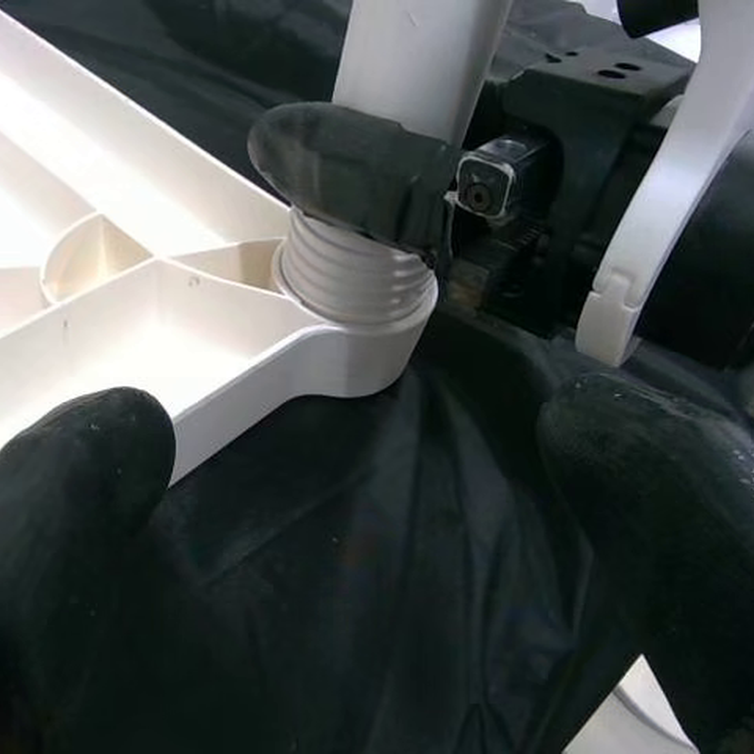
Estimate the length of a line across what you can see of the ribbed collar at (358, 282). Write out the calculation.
True size ≈ 4.8 cm
Edges: (277, 251), (422, 307)
Size in the image = √((422 - 277)² + (307 - 251)²) = 155 px
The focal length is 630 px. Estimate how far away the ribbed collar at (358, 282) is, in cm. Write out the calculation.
Distance = focal length × true size / size in the image = 630 × 4.8 / 155 = 19.5 cm
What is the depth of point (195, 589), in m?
0.157
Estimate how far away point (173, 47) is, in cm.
32.1
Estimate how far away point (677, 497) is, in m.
0.068
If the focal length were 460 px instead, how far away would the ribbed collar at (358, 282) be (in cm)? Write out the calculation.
Distance = focal length × true size / size in the image = 460 × 4.8 / 155 = 14.2 cm
